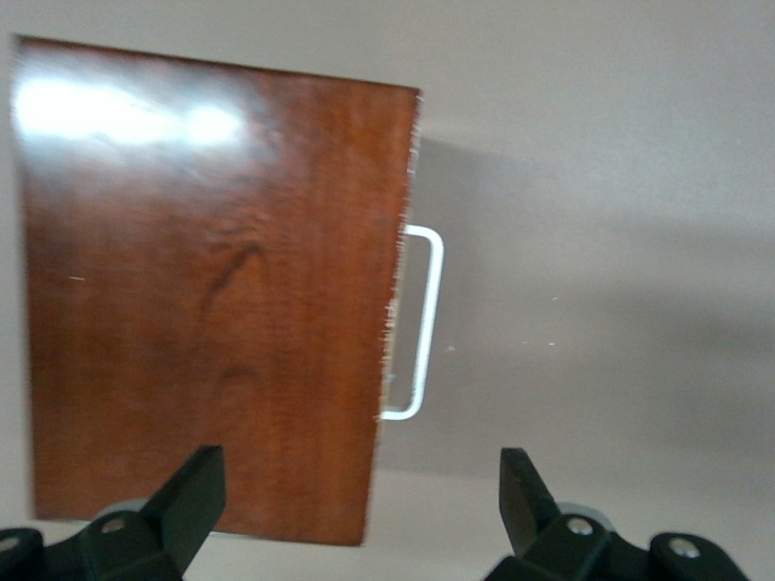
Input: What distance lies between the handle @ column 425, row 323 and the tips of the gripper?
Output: That's about 39.1 cm.
